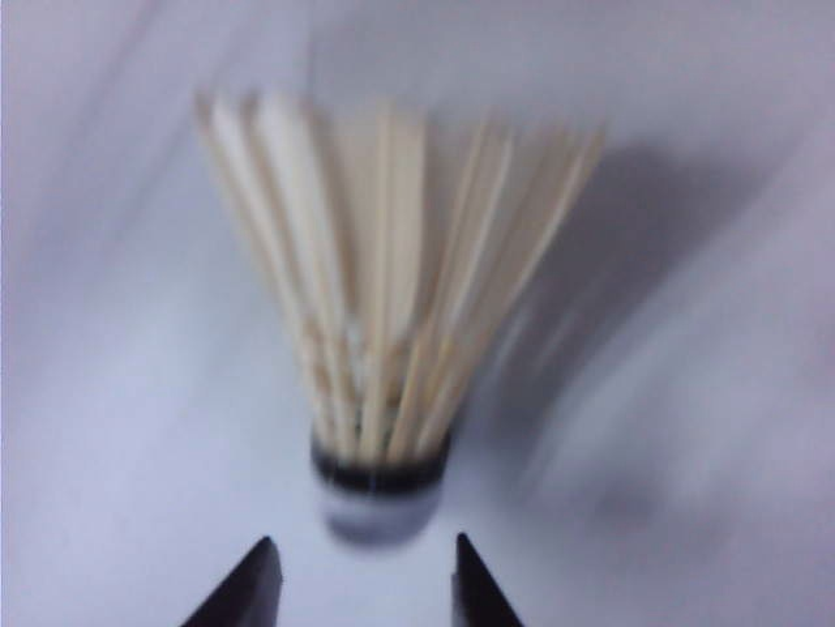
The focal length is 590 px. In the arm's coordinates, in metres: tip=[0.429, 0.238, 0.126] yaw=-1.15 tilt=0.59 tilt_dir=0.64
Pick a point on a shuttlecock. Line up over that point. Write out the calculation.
Shuttlecock: at (395, 290)
Going straight down, the gripper lands at: (377, 530)
Offset right in the picture ≈ 0.005 m
Offset up in the picture ≈ 0.040 m
Picture right, in the arm's axes = (cos(yaw), sin(yaw)) = (cos(-1.15), sin(-1.15)) = (0.408, -0.913)
Picture up, in the arm's axes = (-sin(yaw), cos(yaw)) = (0.913, 0.408)
Move = offset right * picture right + offset up * picture up = 0.005 * (0.408, -0.913) + 0.040 * (0.913, 0.408) = (0.039, 0.012) m
Goal = tip + move = (0.429, 0.238) + (0.039, 0.012) = (0.468, 0.250) m
Length of the move = sqrt(0.039^2 + 0.012^2) = 0.041 m
Lined up before the move (within 0.02 m)? 0.041 >= 0.02, so no
